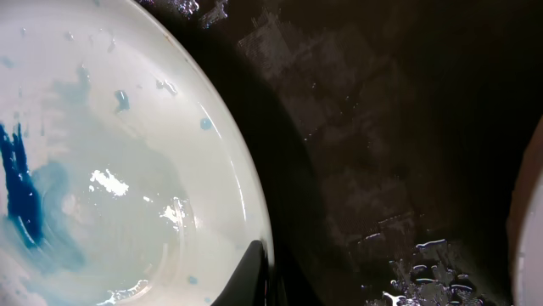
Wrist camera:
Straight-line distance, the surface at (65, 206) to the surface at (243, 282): 9.1 centimeters.
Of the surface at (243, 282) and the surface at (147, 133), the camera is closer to the surface at (243, 282).
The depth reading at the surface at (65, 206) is 11.2 centimeters.
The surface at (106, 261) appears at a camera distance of 11.4 centimeters.
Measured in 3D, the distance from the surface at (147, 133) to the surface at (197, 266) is 5.3 centimeters.
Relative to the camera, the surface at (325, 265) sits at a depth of 9.9 centimeters.
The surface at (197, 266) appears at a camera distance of 10.4 centimeters.
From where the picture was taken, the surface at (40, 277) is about 12.6 centimeters away.
